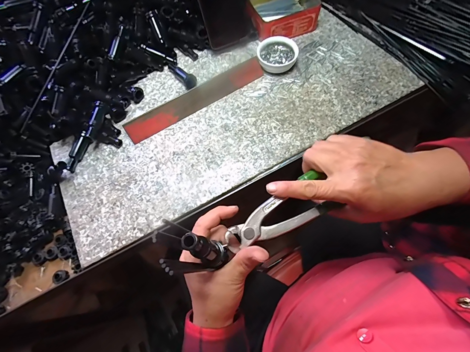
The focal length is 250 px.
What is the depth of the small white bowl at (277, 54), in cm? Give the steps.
Edges: (256, 54), (298, 54)
True size ≈ 7.7 cm
Size in the image = 298 - 256 = 42 px
Depth = focal length · true size / size in the image = 250 · 7.7 / 42 = 45.8 cm
